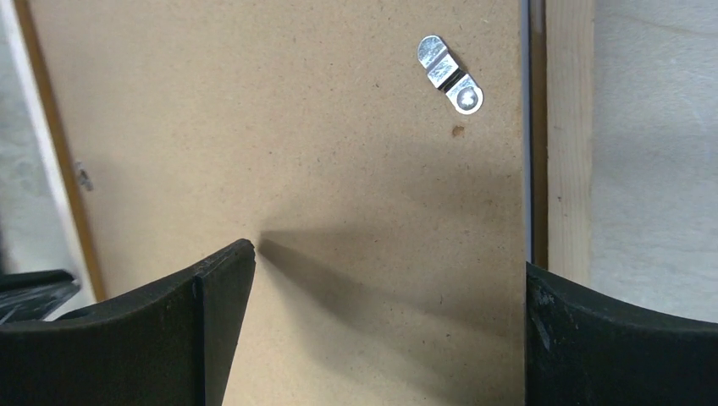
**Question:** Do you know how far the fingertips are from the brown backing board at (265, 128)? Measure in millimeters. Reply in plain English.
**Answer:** About 60 millimetres from the brown backing board at (265, 128).

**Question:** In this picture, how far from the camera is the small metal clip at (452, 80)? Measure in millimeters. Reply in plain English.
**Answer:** Looks like 100 millimetres.

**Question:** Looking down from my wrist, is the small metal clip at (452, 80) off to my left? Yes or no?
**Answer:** no

